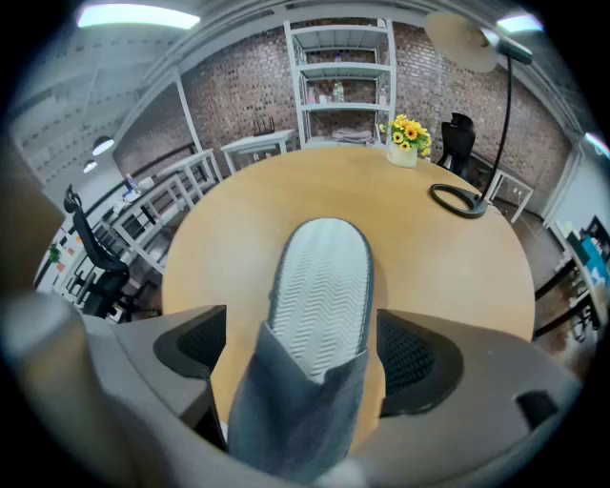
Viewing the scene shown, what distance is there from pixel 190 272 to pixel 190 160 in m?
2.079

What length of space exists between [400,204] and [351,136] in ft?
5.082

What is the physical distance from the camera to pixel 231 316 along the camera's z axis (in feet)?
0.513

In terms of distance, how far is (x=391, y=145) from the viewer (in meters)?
0.441

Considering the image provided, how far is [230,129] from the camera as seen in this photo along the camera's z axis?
6.616 feet

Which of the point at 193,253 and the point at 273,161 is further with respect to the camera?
the point at 273,161

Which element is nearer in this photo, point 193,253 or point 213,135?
point 193,253

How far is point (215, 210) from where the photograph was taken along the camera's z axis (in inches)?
13.68

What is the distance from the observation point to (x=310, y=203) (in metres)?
0.313

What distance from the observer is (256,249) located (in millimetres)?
233

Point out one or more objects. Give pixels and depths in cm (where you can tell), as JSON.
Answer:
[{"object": "grey slipper", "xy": [322, 285]}, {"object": "round table", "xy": [238, 220], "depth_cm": 29.7}, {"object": "desk lamp", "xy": [458, 200]}]

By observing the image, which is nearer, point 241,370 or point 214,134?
point 241,370

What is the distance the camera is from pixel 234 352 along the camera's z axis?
12.7 centimetres

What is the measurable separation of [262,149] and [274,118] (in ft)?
2.979

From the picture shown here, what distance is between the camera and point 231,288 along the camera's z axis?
0.185 meters

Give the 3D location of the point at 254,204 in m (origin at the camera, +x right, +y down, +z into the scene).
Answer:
(-0.120, -0.094, 0.338)

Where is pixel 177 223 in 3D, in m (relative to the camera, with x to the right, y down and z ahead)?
(-2.053, -0.310, 1.895)

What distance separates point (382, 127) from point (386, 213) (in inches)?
17.90
